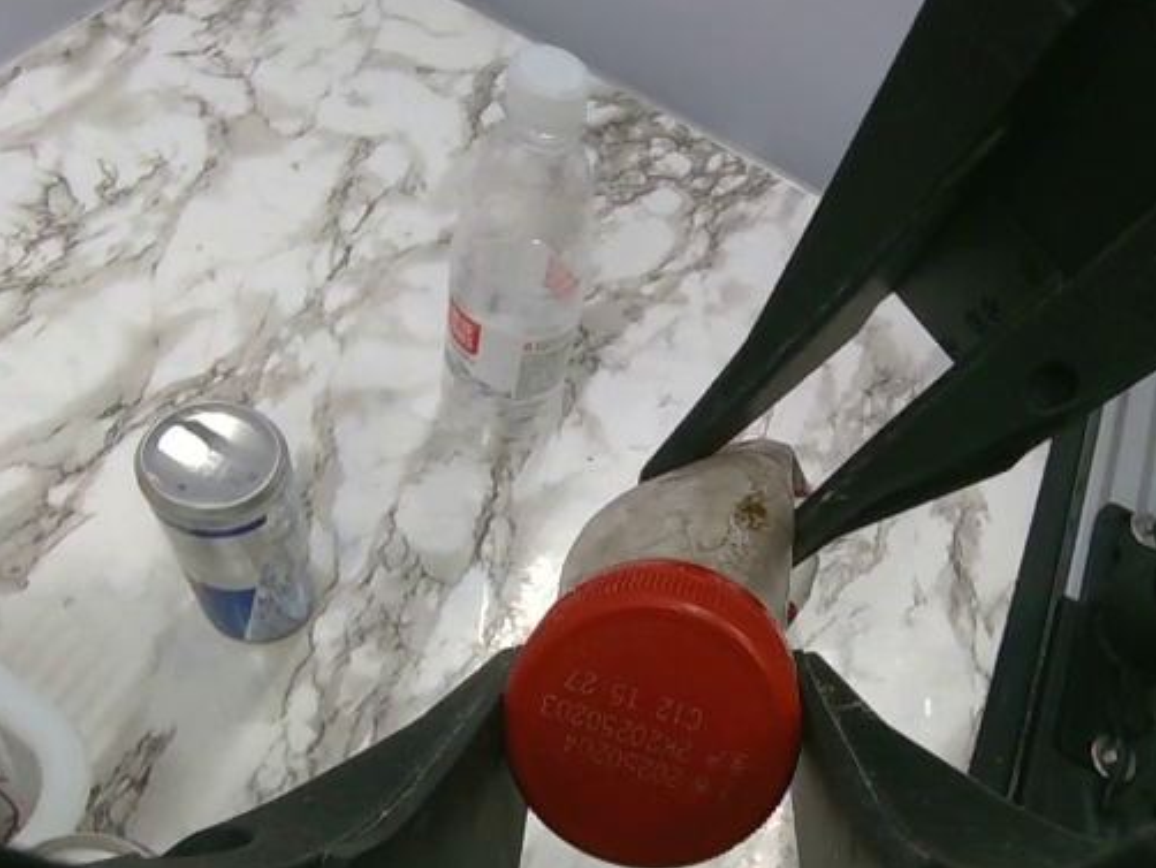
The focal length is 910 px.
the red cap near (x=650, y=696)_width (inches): 1.5
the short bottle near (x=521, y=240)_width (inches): 2.3
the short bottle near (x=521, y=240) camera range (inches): 15.3
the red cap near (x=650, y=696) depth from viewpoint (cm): 11.9
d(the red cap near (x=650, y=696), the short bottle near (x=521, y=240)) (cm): 31.9
